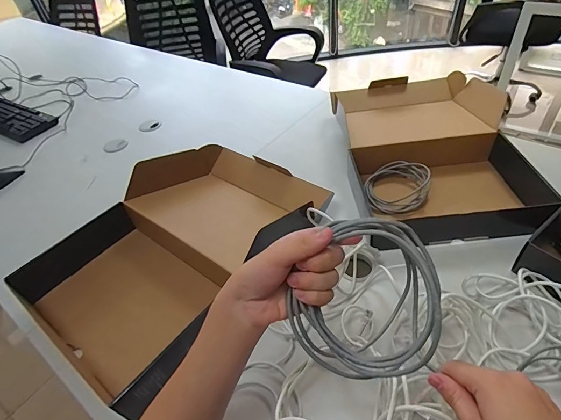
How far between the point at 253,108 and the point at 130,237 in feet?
2.516

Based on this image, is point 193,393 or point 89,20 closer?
point 193,393

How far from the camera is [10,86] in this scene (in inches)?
56.46

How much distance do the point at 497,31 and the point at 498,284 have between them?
6.927 feet

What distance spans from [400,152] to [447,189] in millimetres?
131

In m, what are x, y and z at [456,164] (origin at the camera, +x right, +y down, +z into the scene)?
(0.414, -0.108, 0.816)

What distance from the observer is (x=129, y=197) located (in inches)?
29.44

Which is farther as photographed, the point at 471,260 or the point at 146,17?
the point at 146,17

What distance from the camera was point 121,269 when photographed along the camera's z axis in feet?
2.534

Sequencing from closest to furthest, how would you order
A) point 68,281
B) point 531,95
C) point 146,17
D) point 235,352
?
point 235,352 < point 68,281 < point 146,17 < point 531,95

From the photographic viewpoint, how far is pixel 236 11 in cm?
191.4

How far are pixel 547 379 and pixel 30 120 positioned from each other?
144.6cm

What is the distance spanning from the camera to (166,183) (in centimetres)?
80.6

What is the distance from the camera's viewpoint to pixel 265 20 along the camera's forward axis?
6.741ft

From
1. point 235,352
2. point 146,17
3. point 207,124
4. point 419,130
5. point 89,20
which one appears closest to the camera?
point 235,352

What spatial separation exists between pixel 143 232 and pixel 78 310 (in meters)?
0.195

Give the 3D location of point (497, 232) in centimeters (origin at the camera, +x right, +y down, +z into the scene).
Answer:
(40.9, 4.3, 65.5)

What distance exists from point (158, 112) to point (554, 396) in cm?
115.0

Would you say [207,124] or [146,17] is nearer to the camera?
[207,124]

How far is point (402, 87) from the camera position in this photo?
0.986 metres

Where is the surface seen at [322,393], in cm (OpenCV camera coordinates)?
(6.0, 25.9, 49.7)

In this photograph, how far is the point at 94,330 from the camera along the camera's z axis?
2.424 feet

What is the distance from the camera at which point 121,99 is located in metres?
1.272
